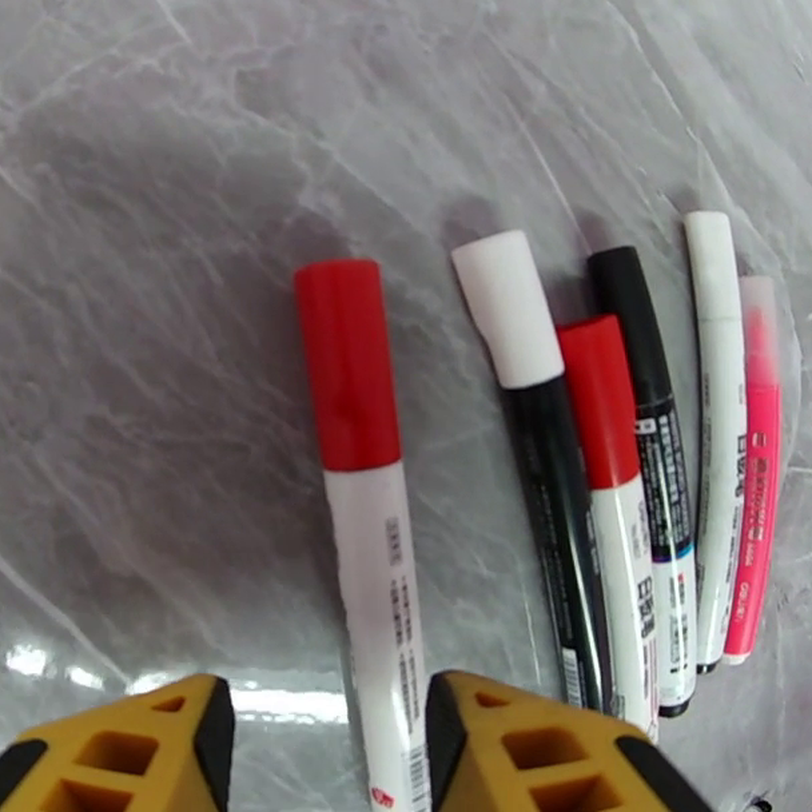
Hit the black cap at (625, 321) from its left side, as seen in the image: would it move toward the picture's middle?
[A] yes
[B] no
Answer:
B
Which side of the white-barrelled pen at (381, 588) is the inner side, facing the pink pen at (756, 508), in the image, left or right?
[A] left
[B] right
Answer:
B
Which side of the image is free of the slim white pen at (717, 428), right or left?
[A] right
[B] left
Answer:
B
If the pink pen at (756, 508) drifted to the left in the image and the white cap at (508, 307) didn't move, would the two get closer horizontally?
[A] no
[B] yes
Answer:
B
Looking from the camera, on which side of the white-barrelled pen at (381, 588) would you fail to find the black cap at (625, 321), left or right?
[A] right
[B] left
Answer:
B
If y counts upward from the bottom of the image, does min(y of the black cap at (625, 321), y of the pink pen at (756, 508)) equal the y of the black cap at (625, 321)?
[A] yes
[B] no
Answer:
B
